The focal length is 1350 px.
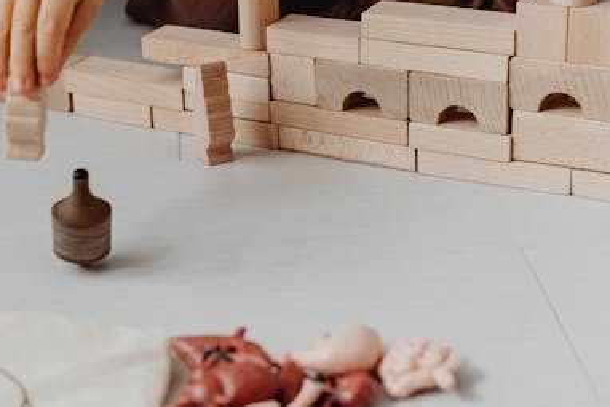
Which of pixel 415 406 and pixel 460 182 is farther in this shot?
pixel 460 182

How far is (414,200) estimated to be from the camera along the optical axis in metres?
1.04

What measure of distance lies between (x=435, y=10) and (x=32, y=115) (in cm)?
33

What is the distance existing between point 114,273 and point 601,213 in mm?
363

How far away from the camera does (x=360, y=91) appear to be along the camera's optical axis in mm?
1098

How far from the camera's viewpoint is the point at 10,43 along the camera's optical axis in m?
0.92

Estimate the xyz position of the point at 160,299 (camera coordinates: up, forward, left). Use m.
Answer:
(-0.06, 0.91, 0.10)

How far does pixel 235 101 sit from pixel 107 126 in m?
0.13

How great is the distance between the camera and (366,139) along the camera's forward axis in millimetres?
1108

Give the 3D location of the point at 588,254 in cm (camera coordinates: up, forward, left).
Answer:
(-4, 95, -20)

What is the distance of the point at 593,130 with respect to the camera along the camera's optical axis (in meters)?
1.01

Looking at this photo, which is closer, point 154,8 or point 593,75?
point 593,75

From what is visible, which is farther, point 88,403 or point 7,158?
point 7,158

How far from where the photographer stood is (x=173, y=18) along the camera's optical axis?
1.43 meters

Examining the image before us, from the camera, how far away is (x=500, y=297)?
897 millimetres

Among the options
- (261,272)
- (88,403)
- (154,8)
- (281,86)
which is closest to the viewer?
(88,403)

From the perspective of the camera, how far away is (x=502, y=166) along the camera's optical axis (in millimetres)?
1058

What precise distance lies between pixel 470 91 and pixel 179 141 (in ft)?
0.88

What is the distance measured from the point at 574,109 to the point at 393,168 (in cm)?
16

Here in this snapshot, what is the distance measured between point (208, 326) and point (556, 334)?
222 mm

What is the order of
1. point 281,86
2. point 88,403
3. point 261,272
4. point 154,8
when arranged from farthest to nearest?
point 154,8, point 281,86, point 261,272, point 88,403

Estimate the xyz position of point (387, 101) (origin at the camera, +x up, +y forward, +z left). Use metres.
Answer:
(0.08, 1.09, -0.07)

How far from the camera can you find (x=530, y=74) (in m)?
1.02
